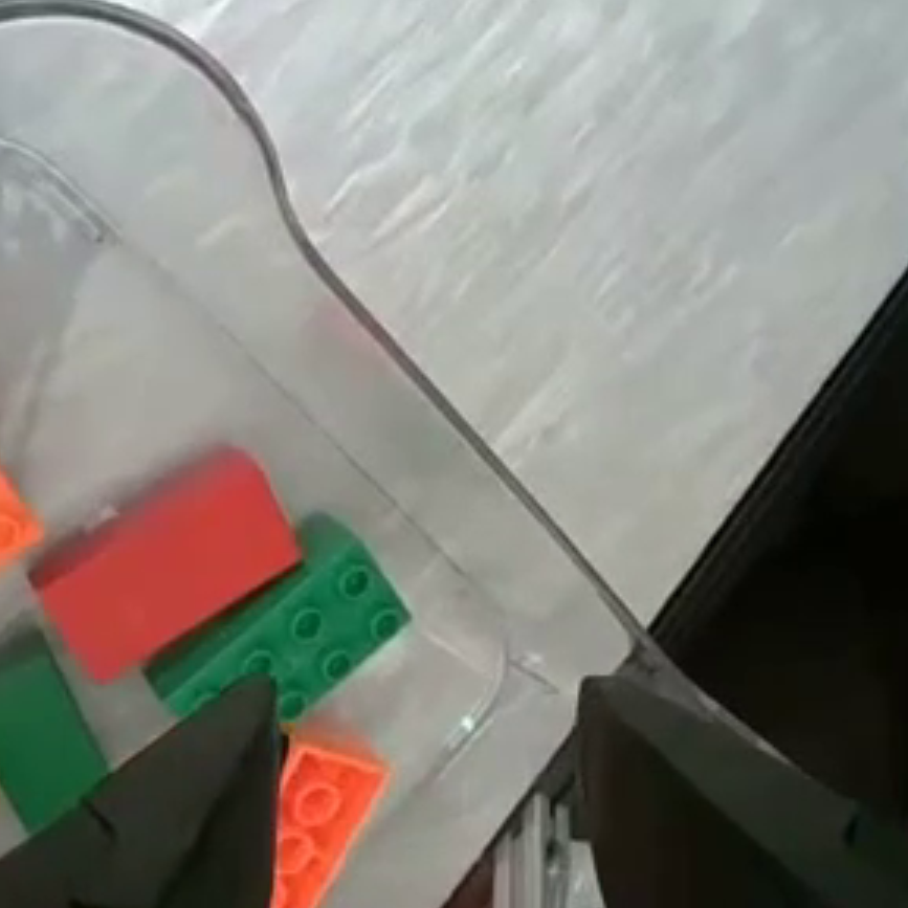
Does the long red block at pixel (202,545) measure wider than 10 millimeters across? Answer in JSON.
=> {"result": true}
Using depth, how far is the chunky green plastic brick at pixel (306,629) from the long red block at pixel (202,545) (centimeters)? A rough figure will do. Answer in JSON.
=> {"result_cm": 4}
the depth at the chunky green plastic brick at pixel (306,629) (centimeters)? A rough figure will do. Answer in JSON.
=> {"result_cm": 26}
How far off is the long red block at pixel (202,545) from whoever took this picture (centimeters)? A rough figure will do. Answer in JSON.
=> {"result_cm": 24}
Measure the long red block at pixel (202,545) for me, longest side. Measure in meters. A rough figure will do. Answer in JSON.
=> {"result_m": 0.06}
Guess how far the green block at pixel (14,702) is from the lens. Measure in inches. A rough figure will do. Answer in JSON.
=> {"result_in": 9}
